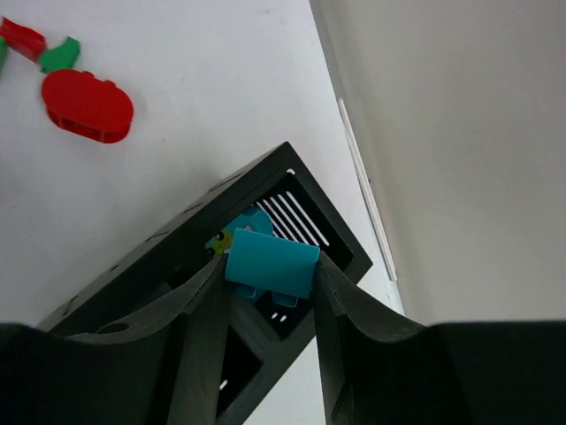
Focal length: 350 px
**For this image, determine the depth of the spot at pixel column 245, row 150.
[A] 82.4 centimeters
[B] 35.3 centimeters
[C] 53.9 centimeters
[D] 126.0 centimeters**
[B]

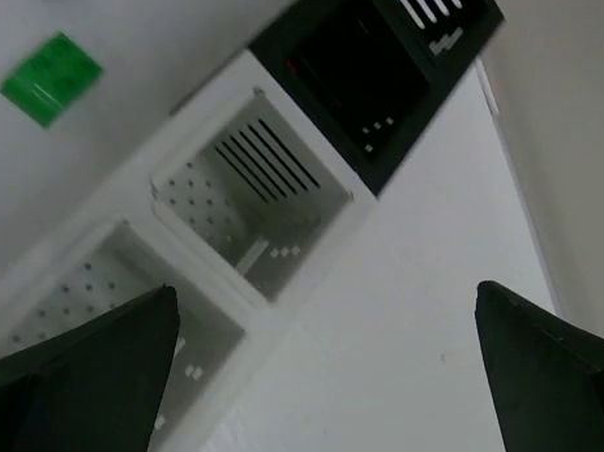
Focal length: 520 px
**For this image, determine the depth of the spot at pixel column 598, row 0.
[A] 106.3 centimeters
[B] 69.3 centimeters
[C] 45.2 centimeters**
[C]

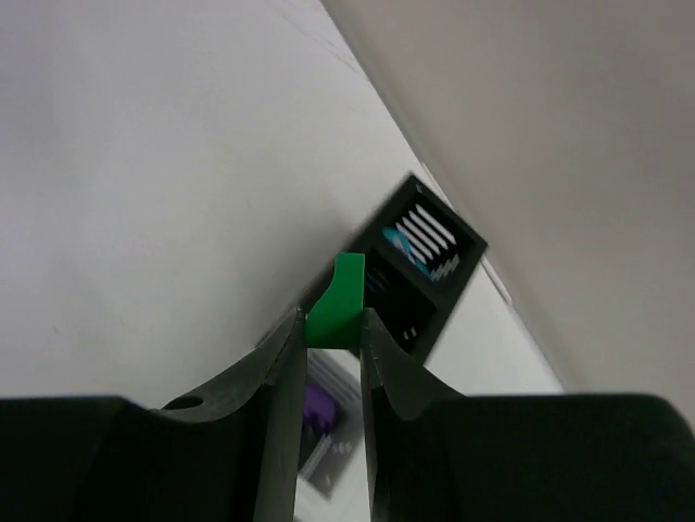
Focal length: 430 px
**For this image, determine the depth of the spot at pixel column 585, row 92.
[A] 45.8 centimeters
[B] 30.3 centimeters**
[A]

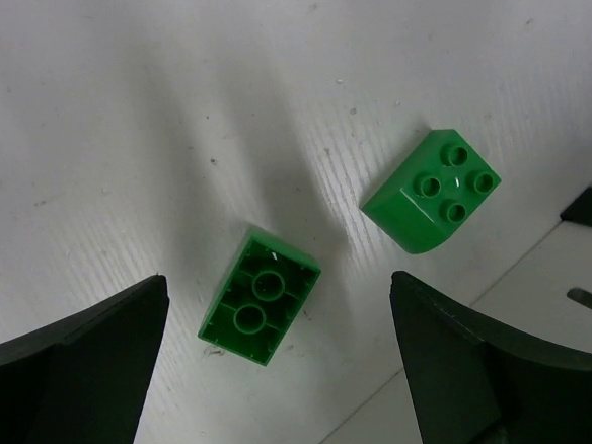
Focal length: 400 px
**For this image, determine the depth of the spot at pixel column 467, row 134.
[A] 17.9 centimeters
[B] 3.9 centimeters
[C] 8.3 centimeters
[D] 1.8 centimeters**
[A]

